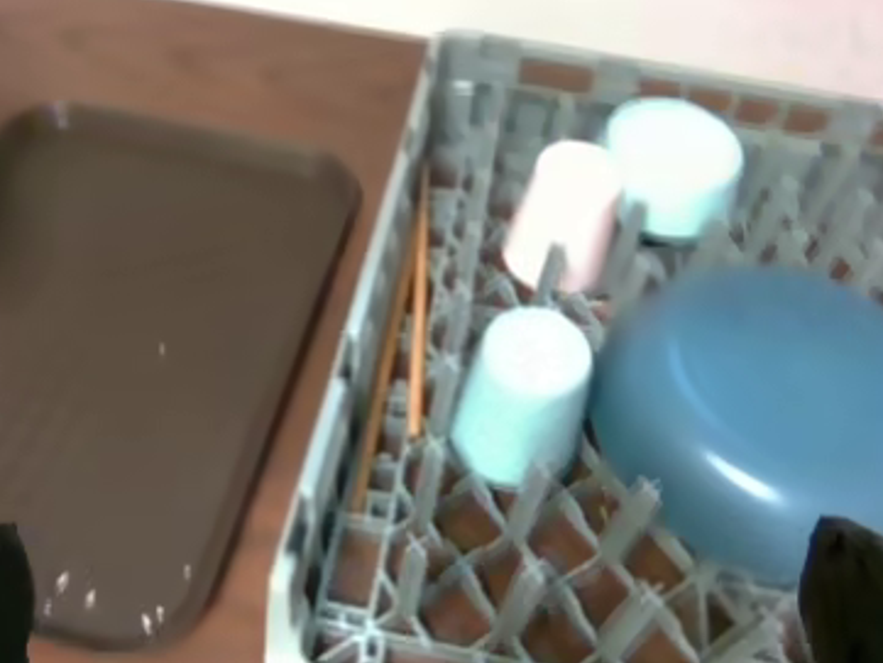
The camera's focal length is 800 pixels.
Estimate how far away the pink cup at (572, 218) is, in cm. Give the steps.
Physical size ≈ 6.3 cm
Edges: (521, 204), (613, 230)
Size in the image = √((613 - 521)² + (230 - 204)²) = 96 px
Distance = focal length × physical size / size in the image = 800 × 6.3 / 96 = 52.5 cm
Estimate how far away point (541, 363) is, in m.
0.409
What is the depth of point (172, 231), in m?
0.602
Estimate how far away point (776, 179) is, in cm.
63.4
